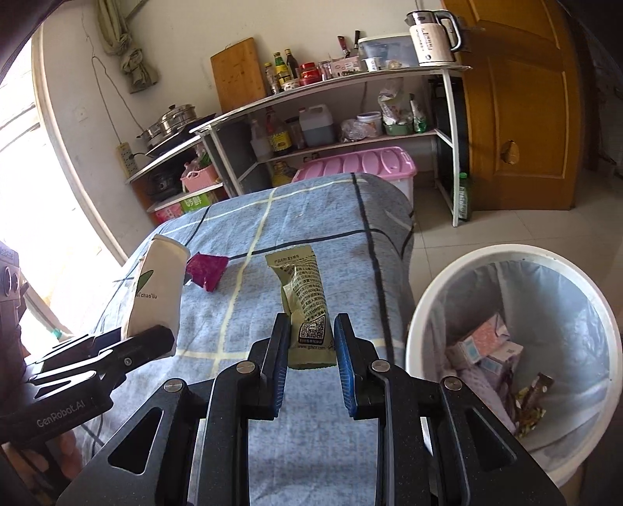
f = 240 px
distance the white trash bin at (424, 311) to the cup at (157, 288) - 20 cm
farther item, the cup at (157, 288) vs point (412, 139) - point (412, 139)
Distance (the green snack wrapper at (307, 304), point (252, 166)) - 122 cm
direct distance point (163, 214)–point (219, 100) - 77 cm
farther object (the green snack wrapper at (307, 304) | the white trash bin at (424, 311)) - the white trash bin
est. distance point (352, 141) to point (123, 213) - 135 cm
